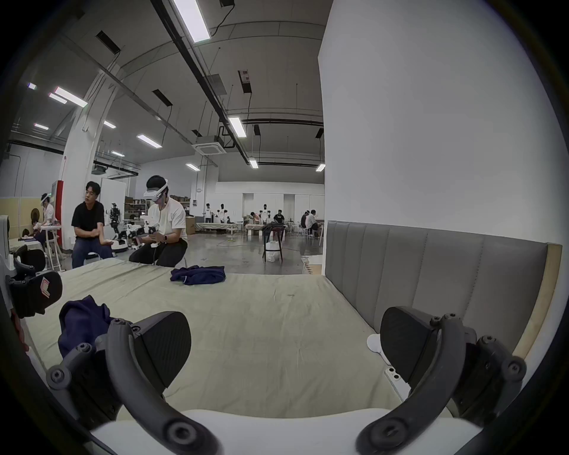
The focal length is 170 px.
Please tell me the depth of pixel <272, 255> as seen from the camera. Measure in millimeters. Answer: Around 3215mm
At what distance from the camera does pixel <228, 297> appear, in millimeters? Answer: Around 742mm
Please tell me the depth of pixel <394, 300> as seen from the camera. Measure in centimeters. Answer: Around 41.0cm
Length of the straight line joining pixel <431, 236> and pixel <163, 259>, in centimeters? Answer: Around 169.5cm
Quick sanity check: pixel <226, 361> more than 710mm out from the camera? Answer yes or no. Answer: No
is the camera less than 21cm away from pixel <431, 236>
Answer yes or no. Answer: No
